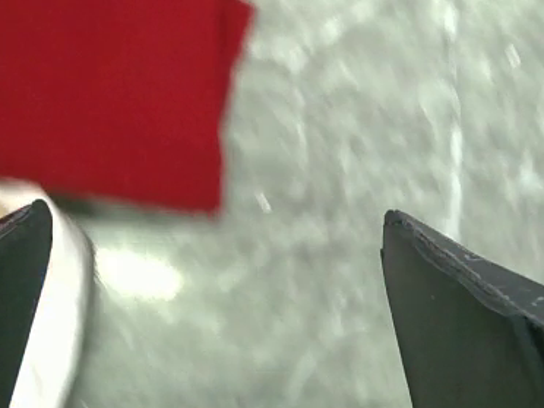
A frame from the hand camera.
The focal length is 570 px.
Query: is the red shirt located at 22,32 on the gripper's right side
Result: No.
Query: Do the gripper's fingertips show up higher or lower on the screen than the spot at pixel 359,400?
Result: Higher.
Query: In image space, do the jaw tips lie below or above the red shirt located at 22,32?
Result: Below.
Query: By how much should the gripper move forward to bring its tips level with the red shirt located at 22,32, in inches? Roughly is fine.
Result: 8 in.
